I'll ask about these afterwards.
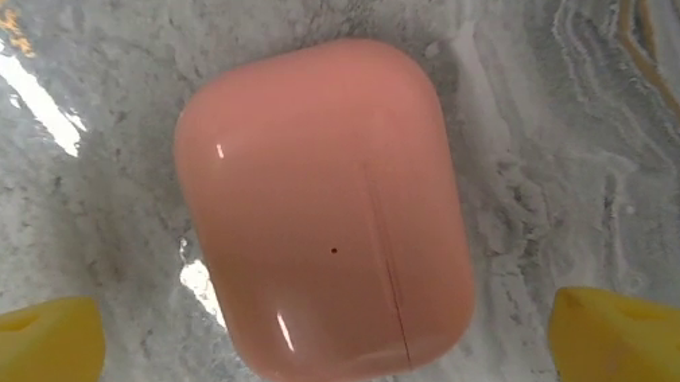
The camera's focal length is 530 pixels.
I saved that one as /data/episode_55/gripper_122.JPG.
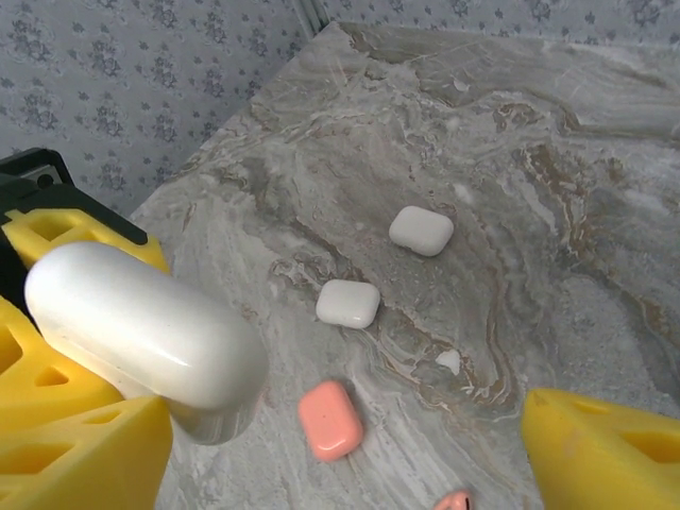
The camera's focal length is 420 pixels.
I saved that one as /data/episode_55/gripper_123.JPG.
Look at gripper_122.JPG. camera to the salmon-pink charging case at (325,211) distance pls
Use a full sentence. The distance from the camera to the salmon-pink charging case at (325,211) is 8.1cm.
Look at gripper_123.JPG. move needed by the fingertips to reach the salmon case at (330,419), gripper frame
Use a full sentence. To bring the fingertips to the salmon case at (330,419), the gripper must move 0.9cm to the left, 18.6cm down and 17.3cm forward.
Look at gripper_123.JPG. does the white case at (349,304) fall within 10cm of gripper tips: no
